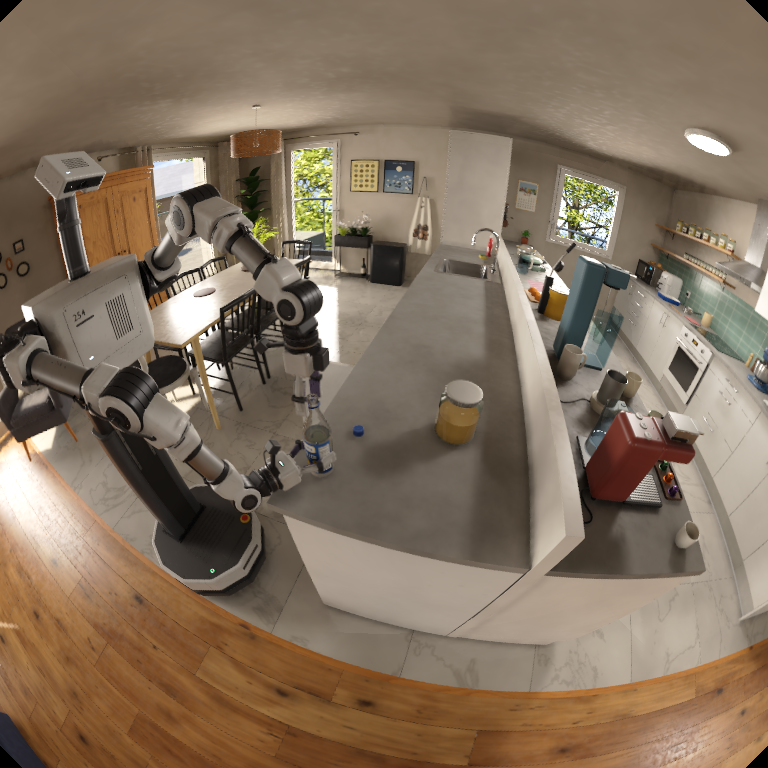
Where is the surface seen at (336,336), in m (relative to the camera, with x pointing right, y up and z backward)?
(-0.494, 0.494, -3.256)

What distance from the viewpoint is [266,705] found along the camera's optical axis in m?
0.768

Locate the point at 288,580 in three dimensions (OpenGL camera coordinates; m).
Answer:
(-0.464, -0.954, -1.292)

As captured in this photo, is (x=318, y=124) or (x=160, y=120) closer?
(x=160, y=120)

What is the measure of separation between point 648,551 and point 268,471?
97.5cm

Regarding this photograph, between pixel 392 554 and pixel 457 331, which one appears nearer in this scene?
pixel 392 554

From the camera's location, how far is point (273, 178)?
4238mm

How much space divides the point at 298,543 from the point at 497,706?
1179 mm

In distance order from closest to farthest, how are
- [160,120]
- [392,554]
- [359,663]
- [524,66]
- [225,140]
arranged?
[392,554], [359,663], [524,66], [160,120], [225,140]

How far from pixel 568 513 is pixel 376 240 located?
4.831 metres

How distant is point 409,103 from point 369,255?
2616mm

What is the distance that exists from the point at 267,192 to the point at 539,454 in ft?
18.610

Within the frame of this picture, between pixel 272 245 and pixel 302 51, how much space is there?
169.55 inches

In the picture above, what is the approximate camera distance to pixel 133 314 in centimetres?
63.5

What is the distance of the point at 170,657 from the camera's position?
834 millimetres

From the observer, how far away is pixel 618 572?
515 millimetres

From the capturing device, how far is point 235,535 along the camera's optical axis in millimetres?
1216

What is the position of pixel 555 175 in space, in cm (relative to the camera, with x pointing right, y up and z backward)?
(236.8, 287.9, -328.0)

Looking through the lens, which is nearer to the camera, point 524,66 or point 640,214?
point 524,66

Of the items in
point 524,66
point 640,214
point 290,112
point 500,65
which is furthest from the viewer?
point 640,214

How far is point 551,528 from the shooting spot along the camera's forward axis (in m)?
0.535

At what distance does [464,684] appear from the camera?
2.941 ft

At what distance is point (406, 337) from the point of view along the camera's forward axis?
1.364m
